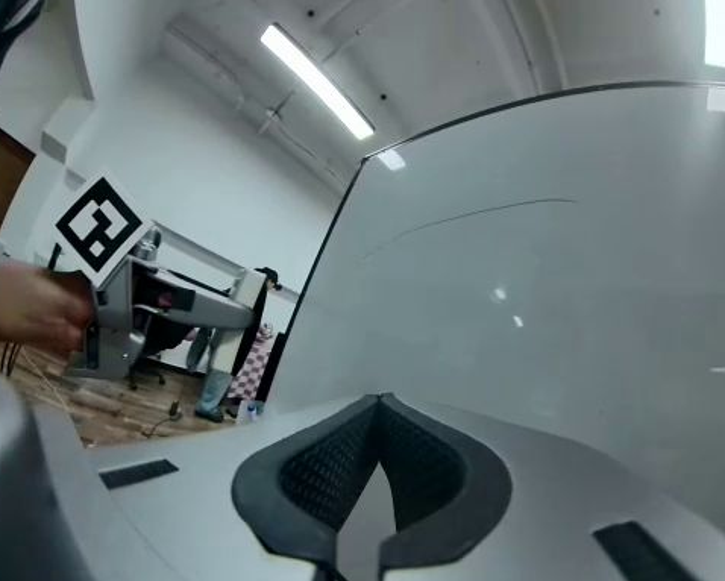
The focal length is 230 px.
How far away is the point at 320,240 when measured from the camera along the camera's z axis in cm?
321.4

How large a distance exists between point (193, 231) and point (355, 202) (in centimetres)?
239.6

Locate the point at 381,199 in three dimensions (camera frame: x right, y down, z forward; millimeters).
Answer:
(42, -214, 513)

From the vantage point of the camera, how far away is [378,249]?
0.444 m

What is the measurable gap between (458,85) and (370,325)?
8.028 ft

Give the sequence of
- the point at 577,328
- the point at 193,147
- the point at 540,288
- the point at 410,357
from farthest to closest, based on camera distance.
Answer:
the point at 193,147, the point at 410,357, the point at 540,288, the point at 577,328

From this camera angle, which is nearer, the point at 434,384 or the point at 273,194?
the point at 434,384

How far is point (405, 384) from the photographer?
11.46 inches

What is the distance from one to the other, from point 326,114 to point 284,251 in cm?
171.8

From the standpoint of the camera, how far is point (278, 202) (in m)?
2.715

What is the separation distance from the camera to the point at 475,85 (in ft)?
4.889

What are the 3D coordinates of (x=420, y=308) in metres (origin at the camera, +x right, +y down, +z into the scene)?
(0.083, 0.027, 0.321)

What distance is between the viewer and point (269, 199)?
263.1 centimetres

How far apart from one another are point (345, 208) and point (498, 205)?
0.433m

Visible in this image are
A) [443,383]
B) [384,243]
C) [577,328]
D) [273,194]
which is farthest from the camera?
[273,194]

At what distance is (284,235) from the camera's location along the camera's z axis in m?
2.850

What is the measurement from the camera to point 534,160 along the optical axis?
264 mm

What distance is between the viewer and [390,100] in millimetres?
1913

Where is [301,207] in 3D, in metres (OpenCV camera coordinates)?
(-0.834, -1.102, 2.926)

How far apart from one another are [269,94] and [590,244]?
9.873 feet

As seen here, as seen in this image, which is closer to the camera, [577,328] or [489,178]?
[577,328]

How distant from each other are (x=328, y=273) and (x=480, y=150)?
418 millimetres

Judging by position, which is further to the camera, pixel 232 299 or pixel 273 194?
pixel 273 194
